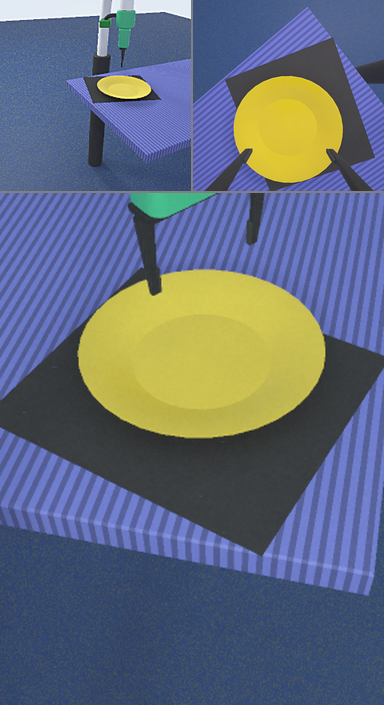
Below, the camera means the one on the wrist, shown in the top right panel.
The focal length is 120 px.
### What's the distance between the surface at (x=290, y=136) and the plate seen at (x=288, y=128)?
1.7 centimeters.

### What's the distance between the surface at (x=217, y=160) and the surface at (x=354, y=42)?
104.7 centimeters.

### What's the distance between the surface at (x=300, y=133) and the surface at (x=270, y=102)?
8.7 centimeters.

